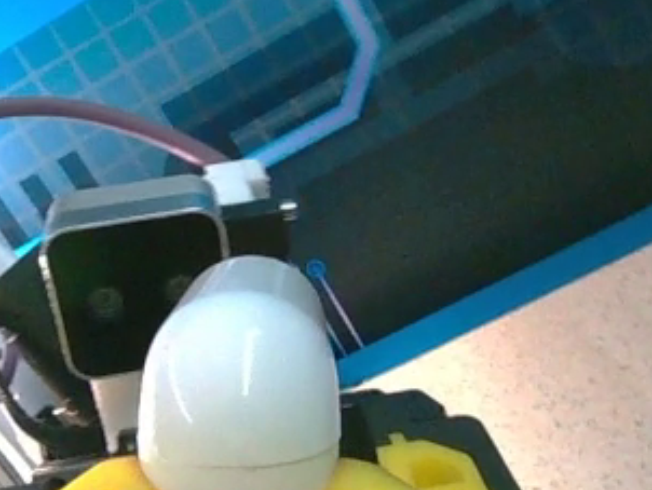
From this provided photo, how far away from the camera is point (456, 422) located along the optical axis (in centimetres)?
20.5

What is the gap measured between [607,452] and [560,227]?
11.45 inches

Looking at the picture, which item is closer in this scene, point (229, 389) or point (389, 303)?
point (229, 389)

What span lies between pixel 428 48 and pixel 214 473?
68.8 cm

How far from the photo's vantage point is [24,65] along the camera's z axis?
706mm

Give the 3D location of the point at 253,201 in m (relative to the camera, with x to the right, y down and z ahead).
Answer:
(-0.019, -0.011, 0.214)

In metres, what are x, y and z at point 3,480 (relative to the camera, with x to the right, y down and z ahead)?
(-0.319, 0.233, 0.816)

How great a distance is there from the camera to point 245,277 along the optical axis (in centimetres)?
9.9

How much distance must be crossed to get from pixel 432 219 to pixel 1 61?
41.3cm

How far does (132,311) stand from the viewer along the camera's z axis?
7.69 inches

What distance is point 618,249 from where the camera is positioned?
2.527 feet

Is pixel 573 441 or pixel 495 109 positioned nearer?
pixel 573 441

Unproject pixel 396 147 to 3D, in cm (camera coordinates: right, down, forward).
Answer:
(6.1, -8.7, 76.5)

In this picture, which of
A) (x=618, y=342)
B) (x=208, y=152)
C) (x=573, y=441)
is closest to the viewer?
(x=208, y=152)

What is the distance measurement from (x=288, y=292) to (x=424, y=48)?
0.667m

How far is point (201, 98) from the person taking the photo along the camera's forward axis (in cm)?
73.1

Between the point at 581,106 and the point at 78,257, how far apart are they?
659 mm

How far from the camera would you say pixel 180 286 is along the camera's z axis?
196 mm

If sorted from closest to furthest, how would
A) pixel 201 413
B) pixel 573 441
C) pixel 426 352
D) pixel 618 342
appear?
pixel 201 413
pixel 573 441
pixel 618 342
pixel 426 352

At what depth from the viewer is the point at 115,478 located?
0.281 ft

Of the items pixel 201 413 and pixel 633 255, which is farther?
pixel 633 255

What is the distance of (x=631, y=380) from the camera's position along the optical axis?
2.009 feet

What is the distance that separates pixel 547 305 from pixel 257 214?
56.7cm
